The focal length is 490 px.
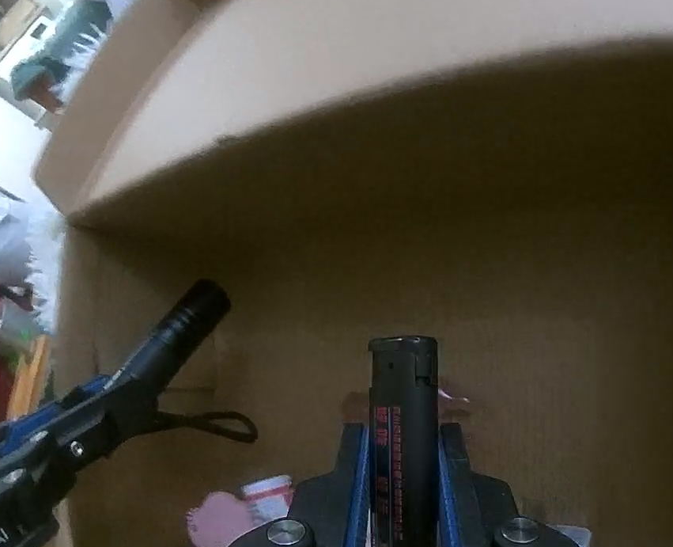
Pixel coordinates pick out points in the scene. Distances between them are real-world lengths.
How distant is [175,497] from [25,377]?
1.441 metres

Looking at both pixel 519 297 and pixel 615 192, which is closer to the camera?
pixel 615 192

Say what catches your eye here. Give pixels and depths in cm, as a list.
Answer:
- black lighter (403, 480): 9.8 cm

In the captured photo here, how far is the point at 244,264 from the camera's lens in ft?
0.917

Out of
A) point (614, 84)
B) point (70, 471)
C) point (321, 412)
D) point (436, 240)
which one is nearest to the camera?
point (614, 84)

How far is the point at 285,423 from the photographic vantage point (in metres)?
0.247

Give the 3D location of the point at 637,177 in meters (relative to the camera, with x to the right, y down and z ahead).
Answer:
(0.102, -0.035, 0.143)

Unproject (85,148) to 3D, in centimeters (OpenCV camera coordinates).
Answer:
(-13.4, -6.7, 22.8)

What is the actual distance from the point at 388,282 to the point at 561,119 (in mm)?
124

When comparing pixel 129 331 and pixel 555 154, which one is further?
pixel 129 331

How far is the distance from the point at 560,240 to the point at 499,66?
10.4 cm

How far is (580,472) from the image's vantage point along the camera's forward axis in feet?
0.525

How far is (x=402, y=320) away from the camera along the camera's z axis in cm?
21.6

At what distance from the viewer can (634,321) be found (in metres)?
0.159

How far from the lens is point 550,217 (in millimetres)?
184

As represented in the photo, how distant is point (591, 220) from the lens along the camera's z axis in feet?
0.571

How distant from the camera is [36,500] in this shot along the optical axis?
100 mm

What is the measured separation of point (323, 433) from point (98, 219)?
0.150 m
